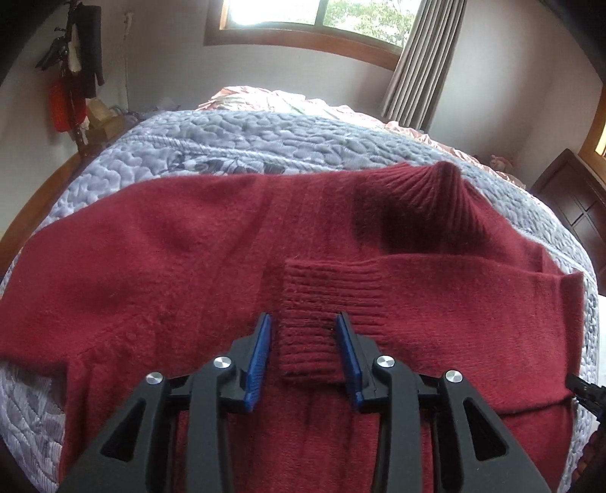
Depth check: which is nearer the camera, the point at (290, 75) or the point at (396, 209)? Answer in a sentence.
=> The point at (396, 209) is closest.
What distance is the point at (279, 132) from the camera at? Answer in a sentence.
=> The point at (279, 132) sits about 23.7 cm away.
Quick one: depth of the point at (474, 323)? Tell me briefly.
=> Maybe 11.3 cm.
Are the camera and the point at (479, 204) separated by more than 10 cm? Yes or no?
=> Yes
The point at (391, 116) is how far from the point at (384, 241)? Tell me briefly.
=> Estimated: 164.3 cm.
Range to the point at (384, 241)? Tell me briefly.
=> Maybe 15.8 cm.
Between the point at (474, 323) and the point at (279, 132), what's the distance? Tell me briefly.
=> ~26.0 cm
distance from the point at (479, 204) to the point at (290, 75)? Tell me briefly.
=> Approximately 179.6 cm.
